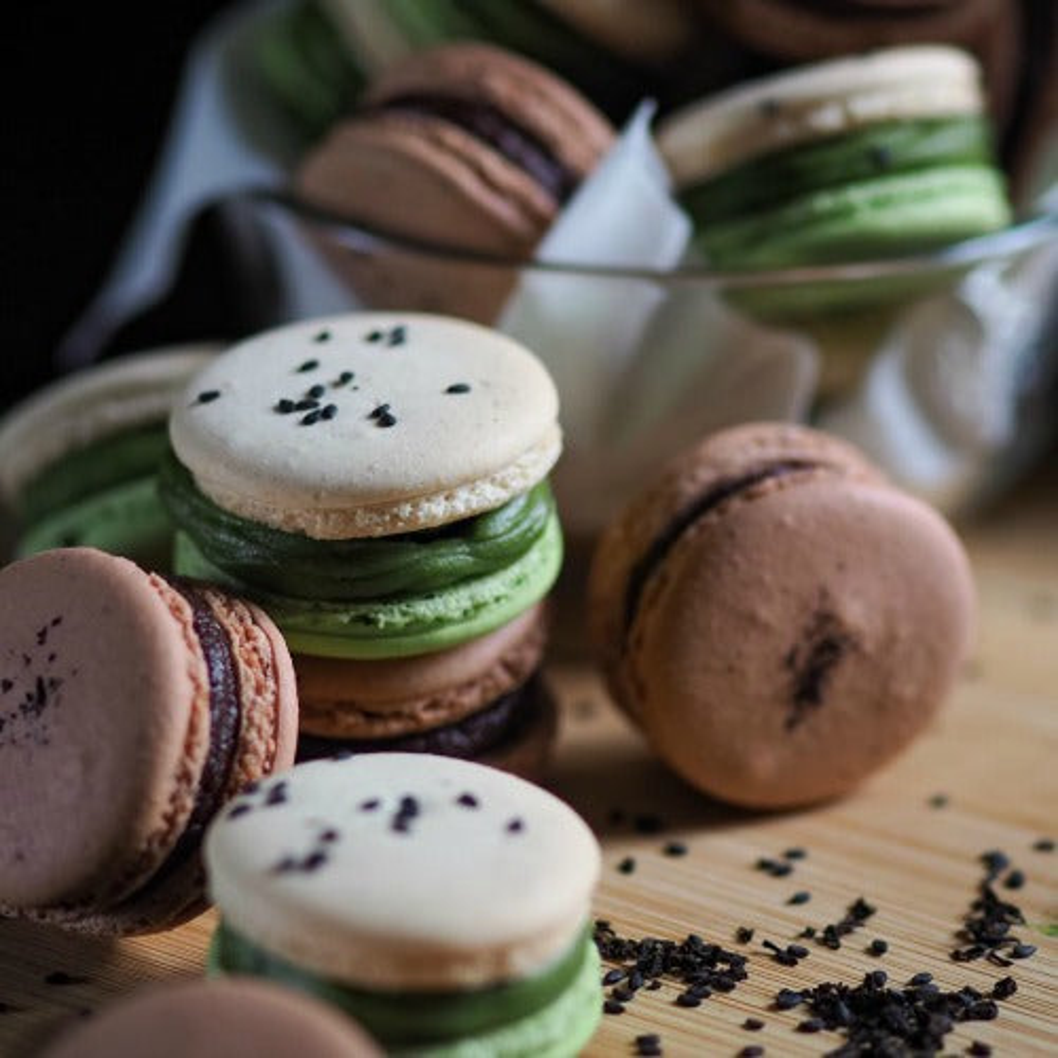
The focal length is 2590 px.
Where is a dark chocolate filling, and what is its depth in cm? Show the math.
Location: (219, 731)
Endpoints: (172, 874), (202, 595)
Span in the image = sqrt((202 - 172)^2 + (874 - 595)^2) = 281 px
Physical span: about 3.2 cm
Distance = focal length * physical span / span in the image = 2590 * 3.2 / 281 = 29.5 cm
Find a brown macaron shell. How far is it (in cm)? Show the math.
Location: (788, 635)
Endpoints: (631, 712), (961, 551)
Span in the image = sqrt((961 - 631)^2 + (712 - 551)^2) = 367 px
Physical span: about 4.7 cm
Distance = focal length * physical span / span in the image = 2590 * 4.7 / 367 = 33.2 cm
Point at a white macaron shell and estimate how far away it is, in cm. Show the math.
Location: (409, 872)
Endpoints: (206, 860), (595, 881)
Span in the image = sqrt((595 - 206)^2 + (881 - 860)^2) = 390 px
Physical span: about 4.0 cm
Distance = focal length * physical span / span in the image = 2590 * 4.0 / 390 = 26.6 cm
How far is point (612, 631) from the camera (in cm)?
34.3
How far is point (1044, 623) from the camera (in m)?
0.400
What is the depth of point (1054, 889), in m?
0.328
